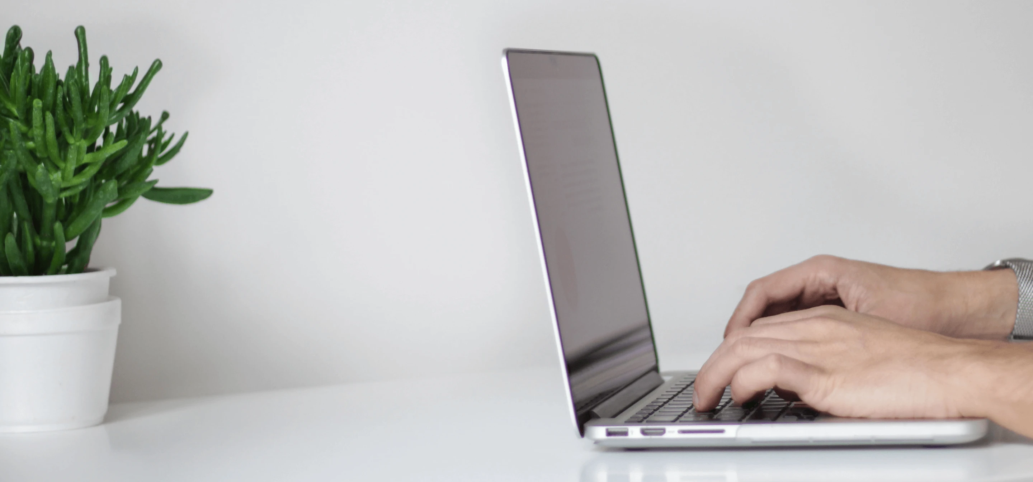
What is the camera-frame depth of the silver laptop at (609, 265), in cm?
128.2
